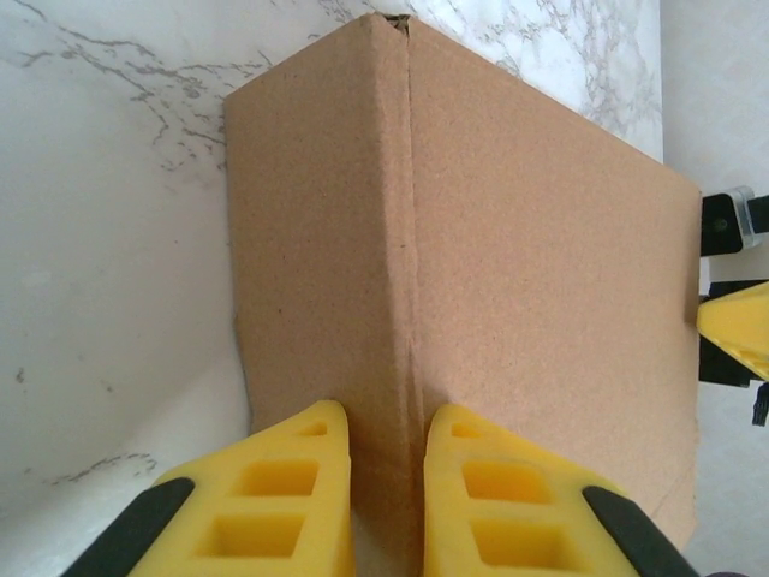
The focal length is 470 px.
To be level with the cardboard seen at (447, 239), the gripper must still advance 2 cm.
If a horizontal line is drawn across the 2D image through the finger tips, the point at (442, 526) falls below it.
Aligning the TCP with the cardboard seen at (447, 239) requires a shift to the right.
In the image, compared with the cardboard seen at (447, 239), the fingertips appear lower.
